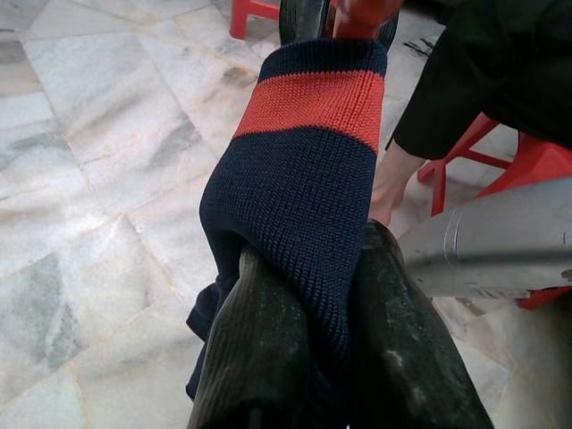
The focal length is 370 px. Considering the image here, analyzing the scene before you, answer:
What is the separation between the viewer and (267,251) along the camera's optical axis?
6.4cm

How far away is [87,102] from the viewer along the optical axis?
1.05m

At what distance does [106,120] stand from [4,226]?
0.38 metres

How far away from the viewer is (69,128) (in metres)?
1.00

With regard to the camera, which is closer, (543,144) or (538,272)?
(538,272)

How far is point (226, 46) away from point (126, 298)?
2.849 feet

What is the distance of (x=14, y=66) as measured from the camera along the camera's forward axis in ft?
3.56

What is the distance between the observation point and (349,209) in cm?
6.8

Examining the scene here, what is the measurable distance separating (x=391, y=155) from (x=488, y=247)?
1.607 feet

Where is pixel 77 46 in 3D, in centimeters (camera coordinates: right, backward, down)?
(-67.1, -114.7, -54.2)

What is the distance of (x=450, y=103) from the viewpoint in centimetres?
60.8

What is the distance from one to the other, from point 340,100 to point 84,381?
0.86 meters

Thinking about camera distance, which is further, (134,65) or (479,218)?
(134,65)

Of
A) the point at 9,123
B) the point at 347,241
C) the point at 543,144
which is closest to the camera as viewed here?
the point at 347,241

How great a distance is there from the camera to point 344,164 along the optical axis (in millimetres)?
72

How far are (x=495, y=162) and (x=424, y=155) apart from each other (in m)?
0.42

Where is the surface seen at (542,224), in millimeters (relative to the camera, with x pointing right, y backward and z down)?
(190, -270, 7)

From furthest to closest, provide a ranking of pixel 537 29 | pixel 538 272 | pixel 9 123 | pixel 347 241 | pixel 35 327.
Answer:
pixel 9 123 > pixel 35 327 > pixel 537 29 > pixel 538 272 > pixel 347 241

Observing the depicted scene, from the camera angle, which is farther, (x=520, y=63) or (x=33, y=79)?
(x=33, y=79)

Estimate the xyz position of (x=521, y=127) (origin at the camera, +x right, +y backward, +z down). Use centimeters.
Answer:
(39.2, -60.6, -14.9)

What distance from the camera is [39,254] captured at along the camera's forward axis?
0.84 meters

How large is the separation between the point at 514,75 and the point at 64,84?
1151 millimetres

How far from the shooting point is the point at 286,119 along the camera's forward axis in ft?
0.27
